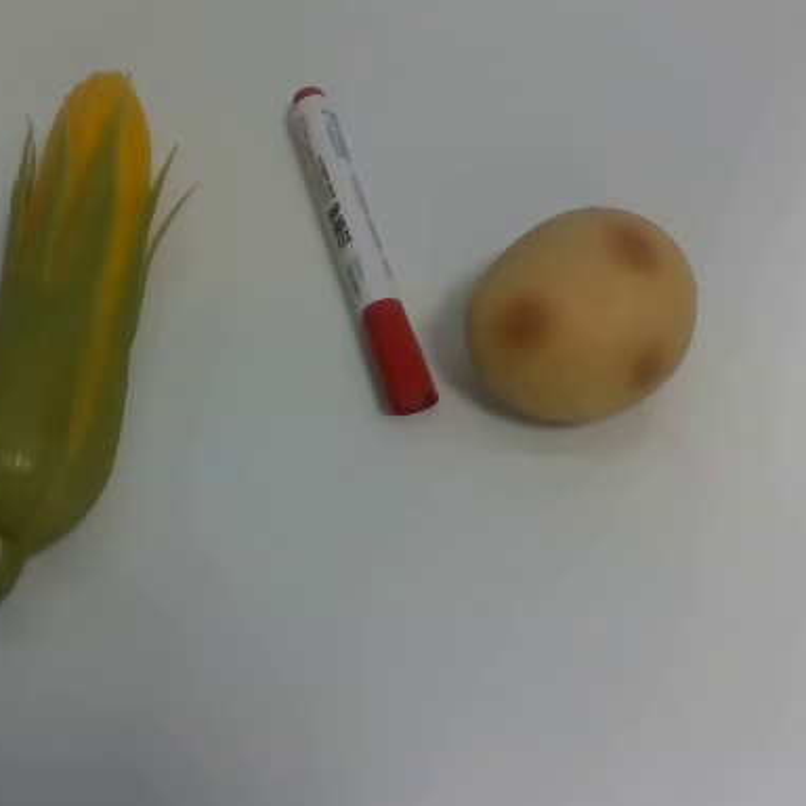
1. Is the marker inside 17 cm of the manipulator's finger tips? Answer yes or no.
no
